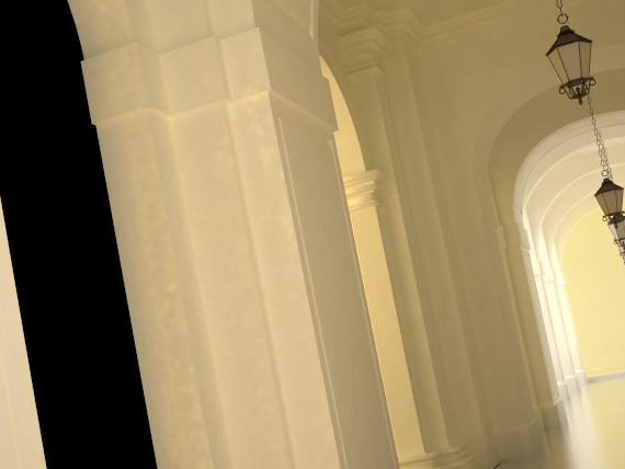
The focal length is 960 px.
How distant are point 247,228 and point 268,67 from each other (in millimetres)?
1081

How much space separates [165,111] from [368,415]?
8.52 feet

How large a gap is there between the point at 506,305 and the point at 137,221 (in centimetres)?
974

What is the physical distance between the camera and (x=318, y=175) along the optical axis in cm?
714

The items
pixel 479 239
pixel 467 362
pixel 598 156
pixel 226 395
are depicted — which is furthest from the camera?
pixel 598 156

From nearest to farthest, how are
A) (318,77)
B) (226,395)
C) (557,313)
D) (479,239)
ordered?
(226,395) → (318,77) → (479,239) → (557,313)

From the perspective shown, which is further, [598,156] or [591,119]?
[598,156]

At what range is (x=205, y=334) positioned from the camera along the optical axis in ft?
20.8

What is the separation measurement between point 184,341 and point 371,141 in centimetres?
763

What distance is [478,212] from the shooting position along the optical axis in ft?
47.5

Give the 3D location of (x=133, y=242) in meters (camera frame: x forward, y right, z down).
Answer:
(6.29, -1.18, 0.06)

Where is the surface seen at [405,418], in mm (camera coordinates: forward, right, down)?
(12439, 1213, 2404)

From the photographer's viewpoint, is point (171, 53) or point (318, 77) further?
point (318, 77)

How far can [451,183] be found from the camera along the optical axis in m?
14.7

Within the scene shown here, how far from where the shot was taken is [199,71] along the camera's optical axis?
6528 mm

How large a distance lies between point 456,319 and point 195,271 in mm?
7638

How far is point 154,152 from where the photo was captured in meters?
6.29

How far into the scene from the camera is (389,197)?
43.1ft

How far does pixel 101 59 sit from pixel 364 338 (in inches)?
109

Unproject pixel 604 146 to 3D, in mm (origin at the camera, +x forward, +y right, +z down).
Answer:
(26776, 7949, -2362)

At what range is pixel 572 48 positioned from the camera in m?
10.6

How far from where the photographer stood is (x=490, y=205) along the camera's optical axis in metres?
15.6

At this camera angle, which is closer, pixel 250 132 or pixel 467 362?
pixel 250 132
